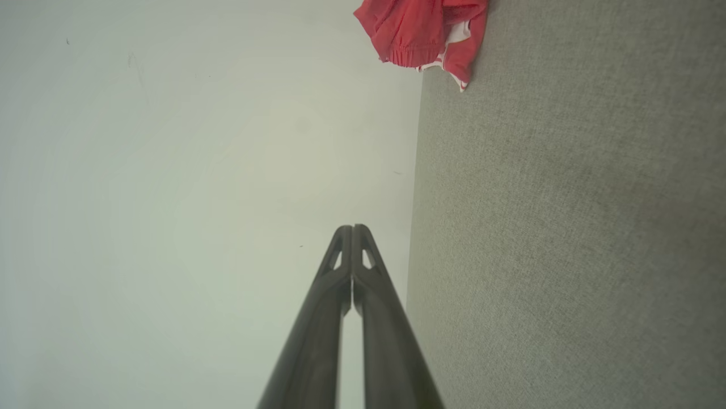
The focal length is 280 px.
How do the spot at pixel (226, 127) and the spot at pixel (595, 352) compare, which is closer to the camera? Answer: spot at pixel (595, 352)
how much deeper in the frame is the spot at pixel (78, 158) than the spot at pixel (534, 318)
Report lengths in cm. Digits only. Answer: 31.7
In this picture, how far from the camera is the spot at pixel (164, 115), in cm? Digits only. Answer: 50.3
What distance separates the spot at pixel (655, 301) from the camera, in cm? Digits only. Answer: 11.1
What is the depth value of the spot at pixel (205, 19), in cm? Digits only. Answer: 46.5
